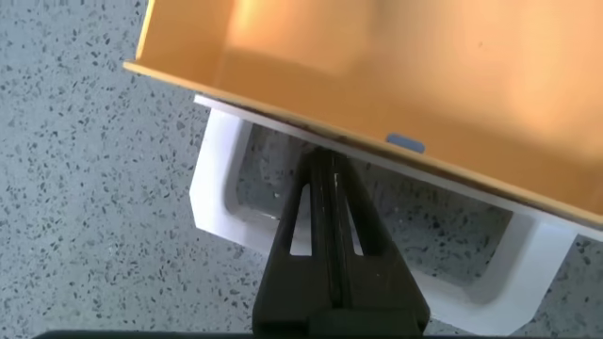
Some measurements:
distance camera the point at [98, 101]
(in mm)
170 mm

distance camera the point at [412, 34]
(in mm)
134 mm

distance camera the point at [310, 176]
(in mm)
108 mm

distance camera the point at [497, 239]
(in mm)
149 mm

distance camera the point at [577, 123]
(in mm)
126 mm

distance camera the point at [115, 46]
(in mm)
165 mm

